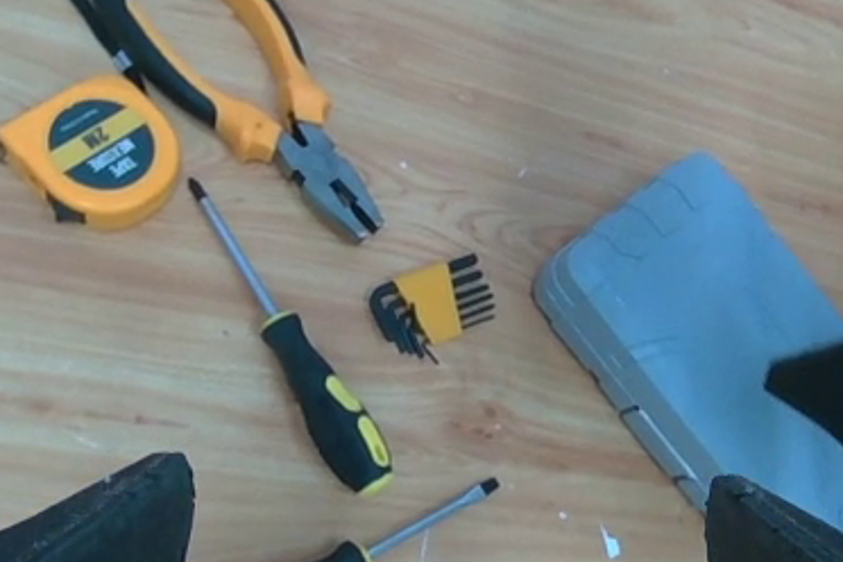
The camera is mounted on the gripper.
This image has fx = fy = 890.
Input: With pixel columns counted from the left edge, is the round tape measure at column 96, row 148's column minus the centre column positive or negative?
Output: Negative.
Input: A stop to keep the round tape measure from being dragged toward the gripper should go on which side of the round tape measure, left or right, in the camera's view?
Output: Right.
